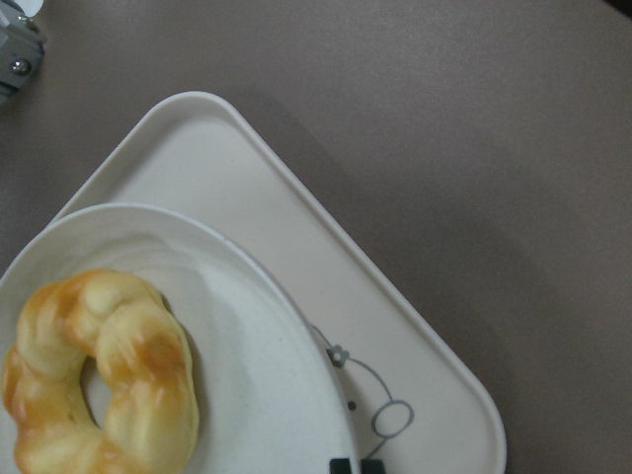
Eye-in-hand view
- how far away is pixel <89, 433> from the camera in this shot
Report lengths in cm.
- about 19.3 centimeters
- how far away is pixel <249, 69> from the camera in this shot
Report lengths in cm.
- about 22.1 centimeters
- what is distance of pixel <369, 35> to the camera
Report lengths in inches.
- about 8.0 inches
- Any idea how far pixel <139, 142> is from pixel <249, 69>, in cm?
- about 6.7 centimeters
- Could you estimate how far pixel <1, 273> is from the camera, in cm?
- about 26.3 centimeters
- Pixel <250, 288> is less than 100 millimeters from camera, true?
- nope
